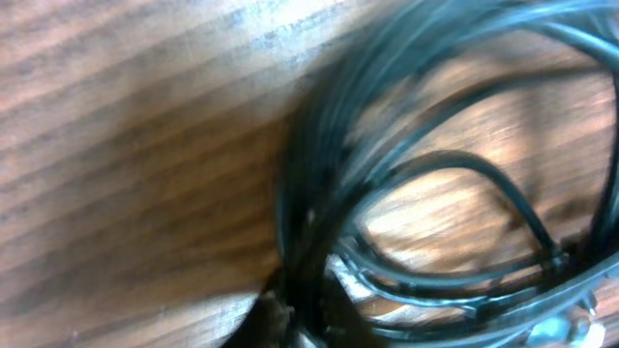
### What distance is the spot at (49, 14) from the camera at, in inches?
2.9 in

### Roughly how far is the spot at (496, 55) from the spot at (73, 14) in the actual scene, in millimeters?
120 mm

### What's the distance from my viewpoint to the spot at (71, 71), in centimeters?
7.8 cm

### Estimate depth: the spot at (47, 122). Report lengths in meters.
0.079 m

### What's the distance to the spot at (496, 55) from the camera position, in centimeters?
10.1 cm

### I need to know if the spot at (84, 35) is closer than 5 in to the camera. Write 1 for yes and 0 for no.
1

